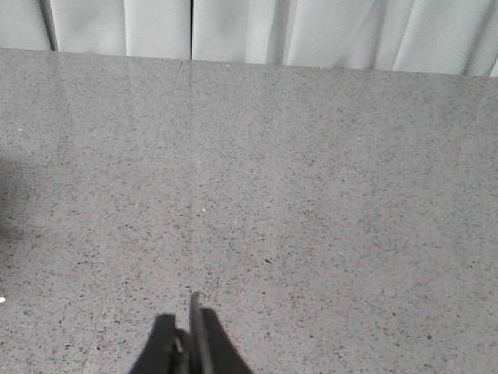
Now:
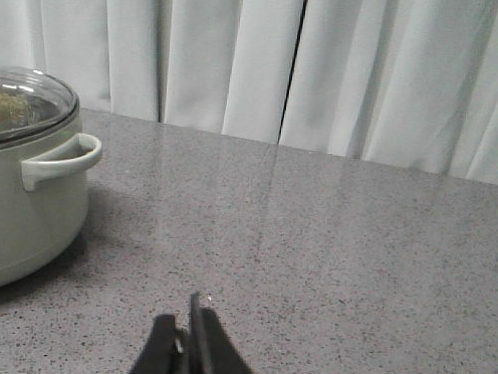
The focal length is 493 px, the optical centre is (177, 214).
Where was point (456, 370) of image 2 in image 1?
[388, 324]
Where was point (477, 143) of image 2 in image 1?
[402, 29]
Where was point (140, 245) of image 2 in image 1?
[42, 233]
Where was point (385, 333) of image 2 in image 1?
[314, 292]
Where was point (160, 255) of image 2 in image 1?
[66, 241]
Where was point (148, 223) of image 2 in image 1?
[50, 199]
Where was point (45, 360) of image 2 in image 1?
out of view
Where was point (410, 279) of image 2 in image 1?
[338, 217]
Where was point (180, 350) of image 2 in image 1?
on the gripper
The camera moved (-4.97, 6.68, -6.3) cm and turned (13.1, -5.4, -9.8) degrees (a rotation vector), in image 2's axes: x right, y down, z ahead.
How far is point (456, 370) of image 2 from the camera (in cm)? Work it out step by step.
Same point in image 1: (388, 324)
Lens distortion: small
Corrected for the turn = (388, 324) rotated by (-13.1, 5.4, 9.8) degrees = (433, 505)
Shift in y = 505 − 370 = 135 px
Pixels from centre = 505 − 214 = 291 px
Depth = (focal length × move down − pixels from centre × move ahead) / shift = (493 × 6.68 − 291 × (-6.3)) / 135 = (3293.24 − (-1833.3)) / 135 = 5126.54 / 135 = 38.0 cm
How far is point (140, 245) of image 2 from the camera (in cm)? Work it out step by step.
Same point in image 1: (42, 233)
Lens distortion: small
Corrected for the turn = (42, 233) rotated by (-13.1, 5.4, 9.8) degrees = (77, 327)
Shift in y = 327 − 245 = 82 px
Pixels from centre = 327 − 214 = 113 px
Depth = (focal length × move down − pixels from centre × move ahead) / shift = (493 × 6.68 − 113 × (-6.3)) / 82 = (3293.24 − (-711.9)) / 82 = 4005.14 / 82 = 48.8 cm
